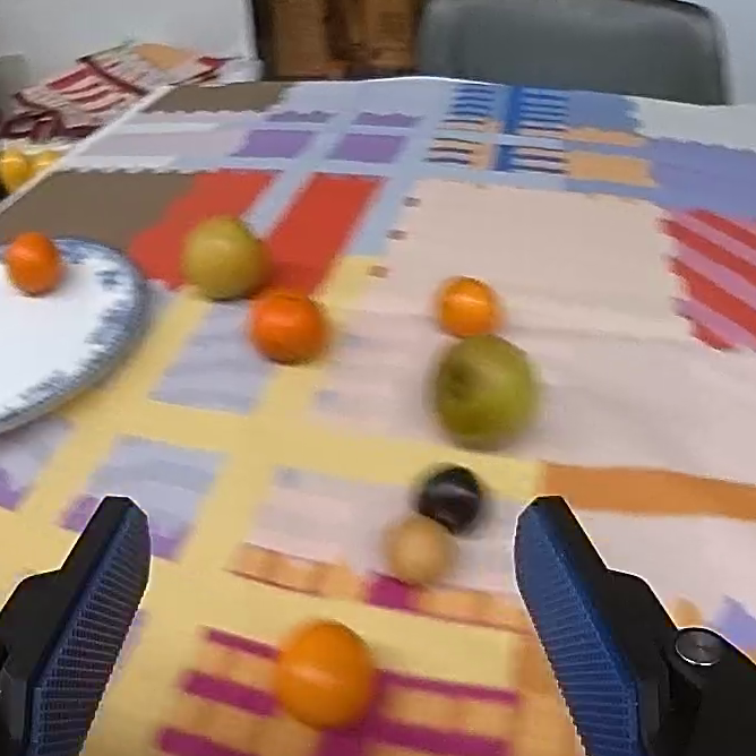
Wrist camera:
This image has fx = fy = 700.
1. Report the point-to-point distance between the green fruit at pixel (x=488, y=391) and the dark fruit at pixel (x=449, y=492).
Approx. 1.9 inches
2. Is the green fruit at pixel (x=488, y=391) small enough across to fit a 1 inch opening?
No
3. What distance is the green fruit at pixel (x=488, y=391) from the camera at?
Approx. 11.2 inches
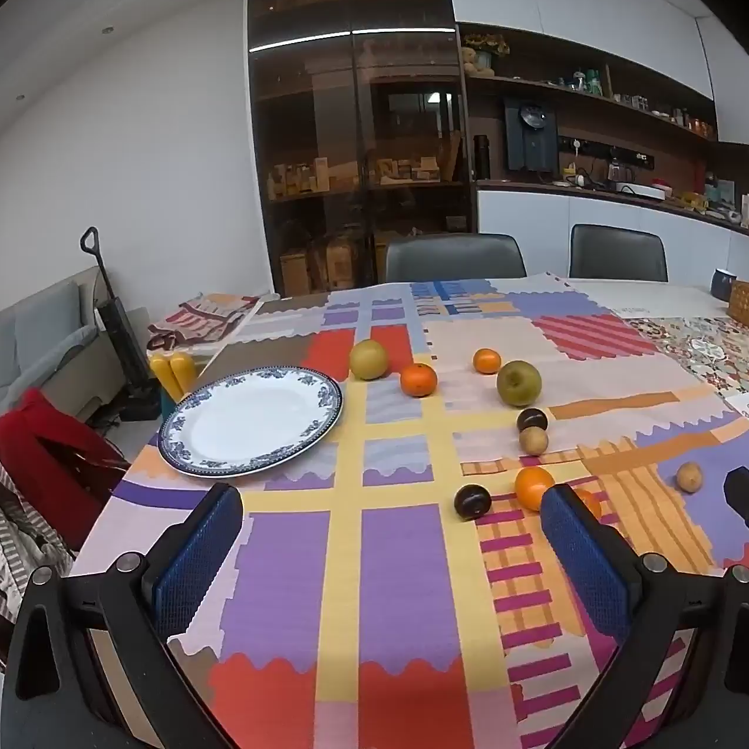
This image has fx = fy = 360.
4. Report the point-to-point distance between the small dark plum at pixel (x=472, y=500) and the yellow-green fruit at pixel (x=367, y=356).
Approx. 9.1 inches
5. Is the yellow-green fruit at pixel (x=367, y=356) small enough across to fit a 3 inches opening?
Yes
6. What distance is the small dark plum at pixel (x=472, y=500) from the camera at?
Approx. 9.8 inches
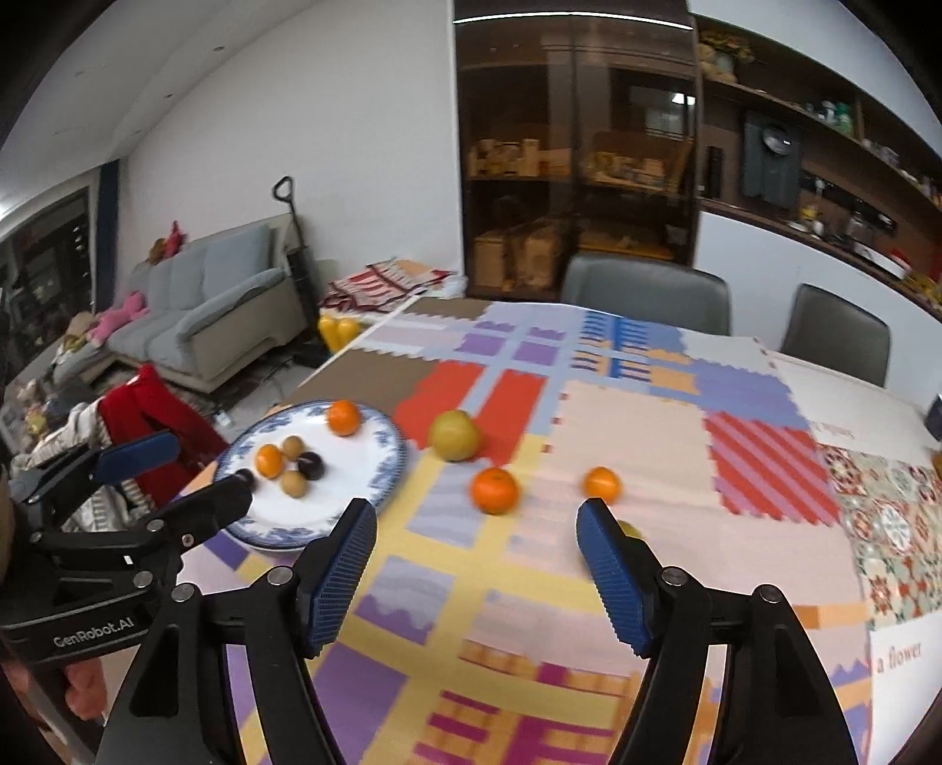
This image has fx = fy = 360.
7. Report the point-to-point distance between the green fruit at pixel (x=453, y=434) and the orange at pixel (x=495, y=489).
Approx. 2.8 inches
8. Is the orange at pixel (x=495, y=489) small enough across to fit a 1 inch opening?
No
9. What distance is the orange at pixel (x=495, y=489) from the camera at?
Approx. 11.5 inches
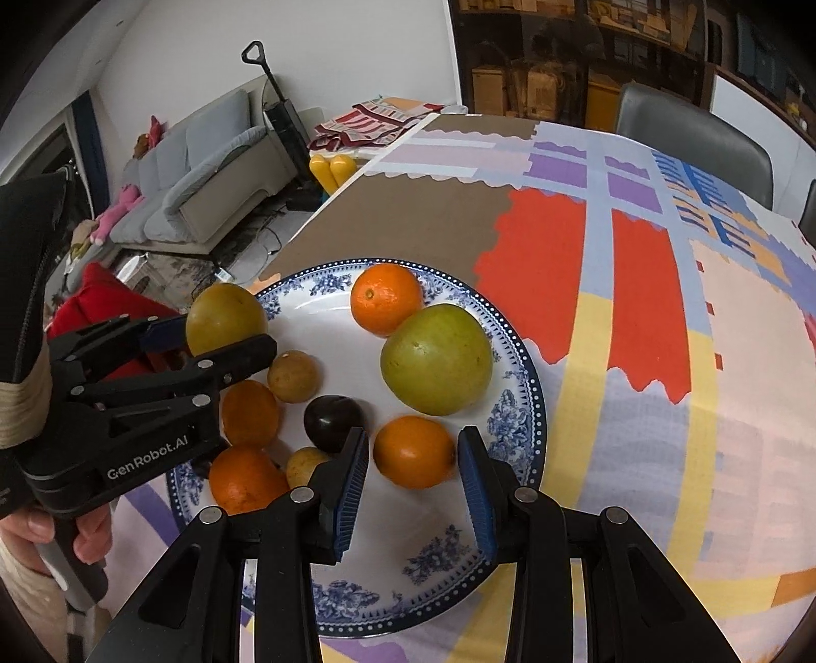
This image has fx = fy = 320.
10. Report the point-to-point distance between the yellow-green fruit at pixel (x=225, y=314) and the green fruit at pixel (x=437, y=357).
Approx. 4.2 inches
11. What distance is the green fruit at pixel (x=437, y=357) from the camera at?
Approx. 4.7 inches
